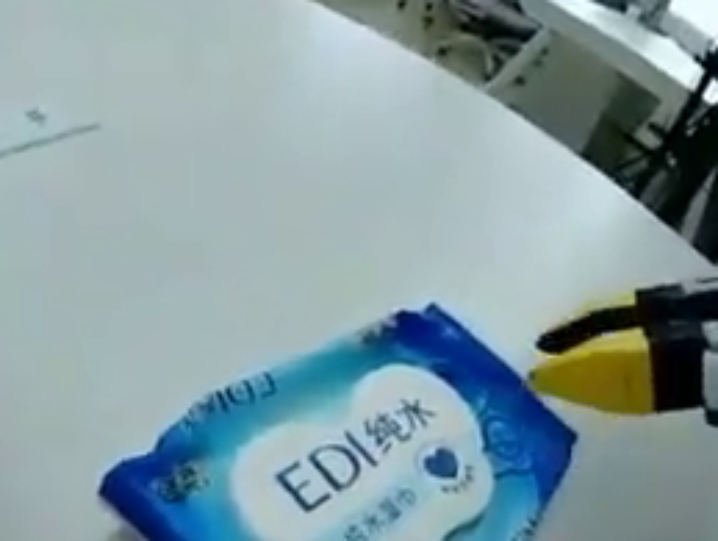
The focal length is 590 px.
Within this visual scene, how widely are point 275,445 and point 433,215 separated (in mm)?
254

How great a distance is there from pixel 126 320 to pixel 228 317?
0.05 meters

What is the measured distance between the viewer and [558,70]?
271.8 cm

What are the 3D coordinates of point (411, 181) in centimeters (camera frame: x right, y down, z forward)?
(4.0, -6.7, 44.0)

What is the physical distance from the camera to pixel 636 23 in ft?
8.76

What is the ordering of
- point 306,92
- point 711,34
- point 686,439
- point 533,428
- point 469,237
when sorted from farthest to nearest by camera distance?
point 711,34 > point 306,92 > point 469,237 > point 686,439 > point 533,428

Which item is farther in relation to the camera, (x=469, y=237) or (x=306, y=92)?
(x=306, y=92)

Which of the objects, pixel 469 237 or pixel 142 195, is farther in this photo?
pixel 469 237

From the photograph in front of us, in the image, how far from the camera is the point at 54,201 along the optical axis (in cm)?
30.8

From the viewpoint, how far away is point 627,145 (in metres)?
3.31

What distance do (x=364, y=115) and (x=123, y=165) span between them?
0.23 m

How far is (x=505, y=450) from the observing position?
229 millimetres

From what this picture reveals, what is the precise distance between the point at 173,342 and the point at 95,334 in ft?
0.12

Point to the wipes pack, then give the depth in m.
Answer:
[342,484], 0.191 m

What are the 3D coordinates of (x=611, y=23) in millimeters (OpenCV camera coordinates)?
(1040, -1018, 2081)

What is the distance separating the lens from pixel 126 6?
589 millimetres

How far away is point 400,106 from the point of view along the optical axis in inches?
21.59

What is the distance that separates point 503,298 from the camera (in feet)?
1.20
